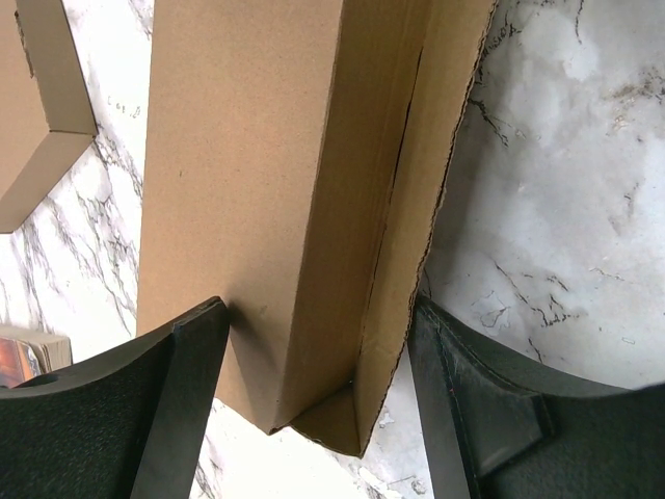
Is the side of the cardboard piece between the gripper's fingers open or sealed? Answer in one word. Open
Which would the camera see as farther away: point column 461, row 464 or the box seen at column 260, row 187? The box seen at column 260, row 187 is the more distant one.
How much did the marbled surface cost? Can't tell from the photo
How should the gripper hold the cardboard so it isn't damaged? Gently, without crushing it
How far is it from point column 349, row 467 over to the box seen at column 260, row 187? Looks like 139 mm.
